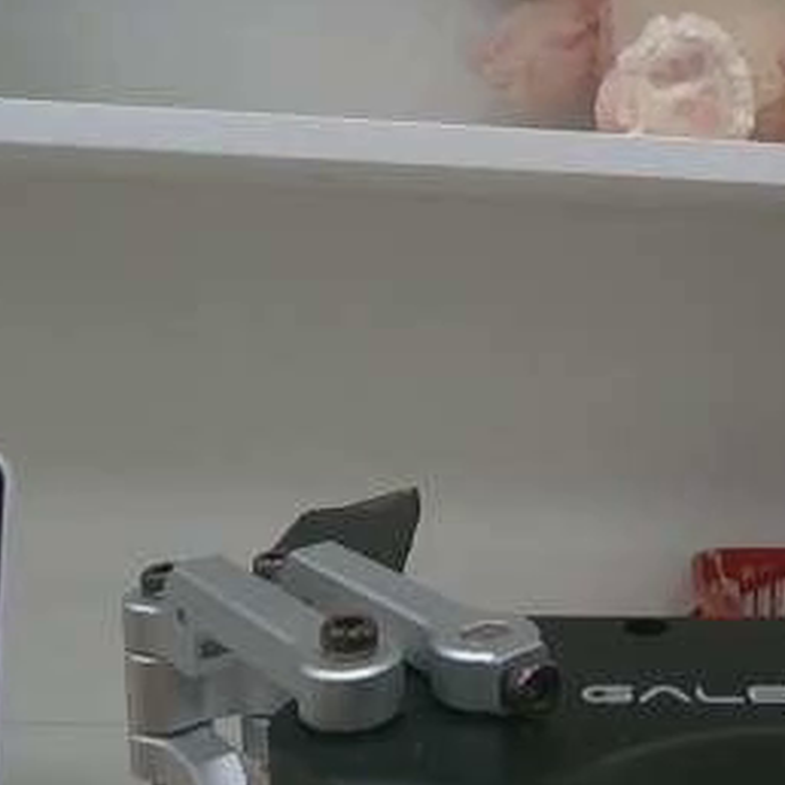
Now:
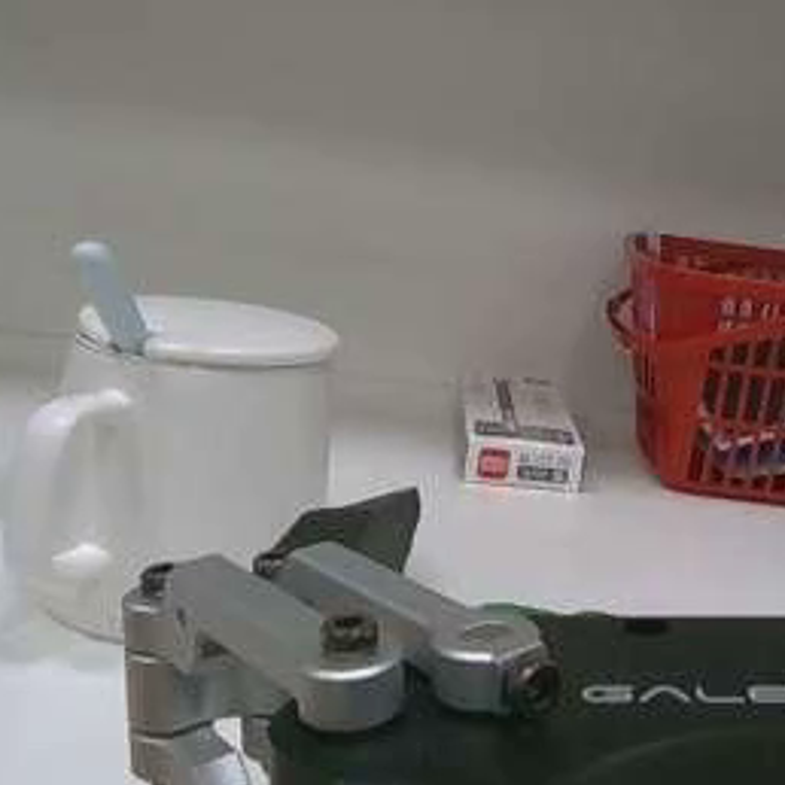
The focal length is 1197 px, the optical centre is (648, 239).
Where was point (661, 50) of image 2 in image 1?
[703, 362]
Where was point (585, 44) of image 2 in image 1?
[628, 365]
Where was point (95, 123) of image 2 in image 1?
[151, 501]
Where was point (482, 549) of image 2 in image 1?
out of view
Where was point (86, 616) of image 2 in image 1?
out of view
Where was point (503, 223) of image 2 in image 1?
[564, 552]
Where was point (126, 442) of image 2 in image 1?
out of view
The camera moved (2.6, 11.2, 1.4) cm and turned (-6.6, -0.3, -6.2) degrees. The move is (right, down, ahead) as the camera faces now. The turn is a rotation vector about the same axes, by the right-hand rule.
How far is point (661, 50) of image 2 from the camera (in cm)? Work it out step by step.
Same point in image 1: (703, 362)
Lens distortion: small
Corrected for the turn = (703, 362) rotated by (6.6, 0.3, 6.2) degrees = (703, 229)
Parallax in y = 229 - 50 = 179 px
Pixels from centre = 229 - 239 = -10 px
Depth = (focal length * move down - pixels from centre * move ahead) / parallax = (1197 * 11.2 - (-10) * 1.4) / 179 = (13406.4 - (-14)) / 179 = 13420.4 / 179 = 75.0 cm
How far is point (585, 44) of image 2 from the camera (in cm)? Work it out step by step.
Same point in image 1: (628, 365)
Lens distortion: small
Corrected for the turn = (628, 365) rotated by (6.6, 0.3, 6.2) degrees = (628, 224)
Parallax in y = 224 - 44 = 180 px
Pixels from centre = 224 - 239 = -15 px
Depth = (focal length * move down - pixels from centre * move ahead) / parallax = (1197 * 11.2 - (-15) * 1.4) / 180 = (13406.4 - (-21)) / 180 = 13427.4 / 180 = 74.6 cm
